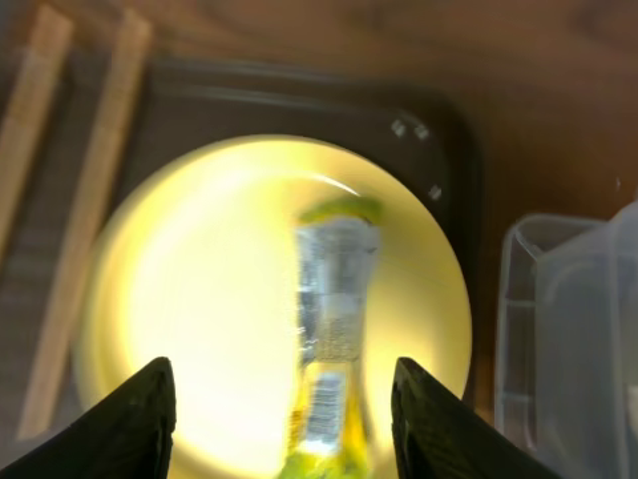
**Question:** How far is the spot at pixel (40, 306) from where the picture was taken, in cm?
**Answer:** 22.4 cm

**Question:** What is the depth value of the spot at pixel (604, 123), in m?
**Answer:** 0.267 m

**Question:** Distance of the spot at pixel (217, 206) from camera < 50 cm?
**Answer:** yes

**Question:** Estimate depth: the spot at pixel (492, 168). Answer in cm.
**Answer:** 25.6 cm

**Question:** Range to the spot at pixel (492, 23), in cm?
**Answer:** 28.4 cm

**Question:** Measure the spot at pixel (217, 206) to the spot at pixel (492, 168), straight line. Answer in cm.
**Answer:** 15.8 cm

